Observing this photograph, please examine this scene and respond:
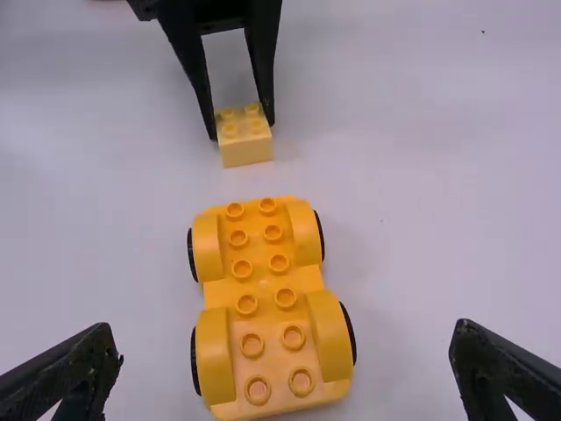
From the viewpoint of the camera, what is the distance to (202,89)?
0.20 metres

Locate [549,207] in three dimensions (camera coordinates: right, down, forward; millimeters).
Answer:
(154, -4, 195)

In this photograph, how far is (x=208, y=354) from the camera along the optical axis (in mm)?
119

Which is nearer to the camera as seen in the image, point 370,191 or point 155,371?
point 155,371

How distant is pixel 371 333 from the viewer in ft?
0.51

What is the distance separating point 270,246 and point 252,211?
0.02 m

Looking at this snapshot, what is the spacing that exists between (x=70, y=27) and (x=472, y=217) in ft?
1.26

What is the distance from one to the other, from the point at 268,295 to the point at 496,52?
300 millimetres

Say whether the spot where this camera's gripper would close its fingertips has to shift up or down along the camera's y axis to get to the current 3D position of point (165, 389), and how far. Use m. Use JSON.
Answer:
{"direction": "down", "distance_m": 0.038}

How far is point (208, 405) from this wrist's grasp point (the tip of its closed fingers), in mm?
49

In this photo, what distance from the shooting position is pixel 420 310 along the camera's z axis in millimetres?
161

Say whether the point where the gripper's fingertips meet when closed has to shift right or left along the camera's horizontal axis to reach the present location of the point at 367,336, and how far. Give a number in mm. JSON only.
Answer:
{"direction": "right", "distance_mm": 38}

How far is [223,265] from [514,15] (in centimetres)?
38.2

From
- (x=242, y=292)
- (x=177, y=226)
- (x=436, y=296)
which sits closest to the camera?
(x=242, y=292)

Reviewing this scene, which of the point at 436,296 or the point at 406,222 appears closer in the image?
the point at 436,296

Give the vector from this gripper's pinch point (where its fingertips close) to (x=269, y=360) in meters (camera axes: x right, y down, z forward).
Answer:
(-0.005, 0.019, 0.033)

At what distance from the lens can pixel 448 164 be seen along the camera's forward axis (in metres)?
0.22

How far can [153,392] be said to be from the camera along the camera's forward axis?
0.14 metres

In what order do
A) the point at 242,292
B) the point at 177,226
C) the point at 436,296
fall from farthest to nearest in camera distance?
the point at 177,226 > the point at 436,296 > the point at 242,292

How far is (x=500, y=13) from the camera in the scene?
0.34 m

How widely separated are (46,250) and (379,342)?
0.17 meters

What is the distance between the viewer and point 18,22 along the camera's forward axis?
332 millimetres

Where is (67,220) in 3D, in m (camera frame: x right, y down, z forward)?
(-0.122, 0.003, 0.193)

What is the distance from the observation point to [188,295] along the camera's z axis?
16.6cm

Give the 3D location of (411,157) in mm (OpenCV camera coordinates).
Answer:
(83, -37, 220)

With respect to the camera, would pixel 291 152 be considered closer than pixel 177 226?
No

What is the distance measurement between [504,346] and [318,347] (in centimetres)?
6.5
